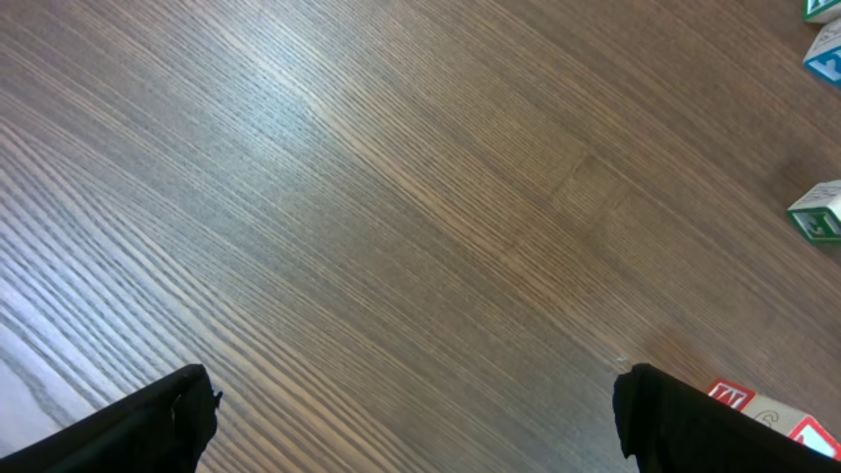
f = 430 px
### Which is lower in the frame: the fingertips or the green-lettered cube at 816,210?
the fingertips

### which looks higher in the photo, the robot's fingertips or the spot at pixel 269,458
the robot's fingertips

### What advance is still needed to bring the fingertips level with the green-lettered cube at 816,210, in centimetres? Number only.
18.1

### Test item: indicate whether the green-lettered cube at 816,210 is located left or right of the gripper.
right

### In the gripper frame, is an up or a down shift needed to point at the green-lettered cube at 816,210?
down

